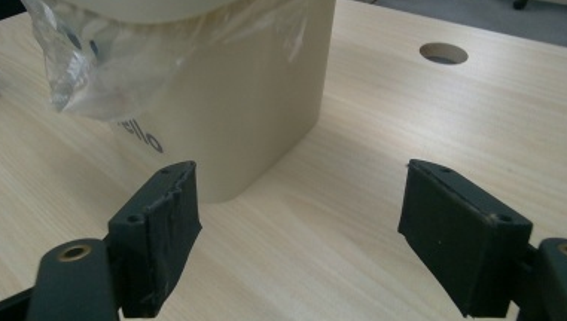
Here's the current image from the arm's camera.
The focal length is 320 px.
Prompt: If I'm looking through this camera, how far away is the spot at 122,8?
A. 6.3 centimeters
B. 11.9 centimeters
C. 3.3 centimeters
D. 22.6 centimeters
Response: B.

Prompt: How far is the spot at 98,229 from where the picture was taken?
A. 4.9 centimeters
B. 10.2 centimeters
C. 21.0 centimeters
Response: C.

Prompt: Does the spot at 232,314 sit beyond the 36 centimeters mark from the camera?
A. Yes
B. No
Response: B.

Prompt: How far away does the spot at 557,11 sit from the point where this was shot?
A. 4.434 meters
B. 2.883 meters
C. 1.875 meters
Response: C.

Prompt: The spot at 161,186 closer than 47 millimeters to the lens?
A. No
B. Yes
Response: A.

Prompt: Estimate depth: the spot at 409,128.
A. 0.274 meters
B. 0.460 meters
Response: A.

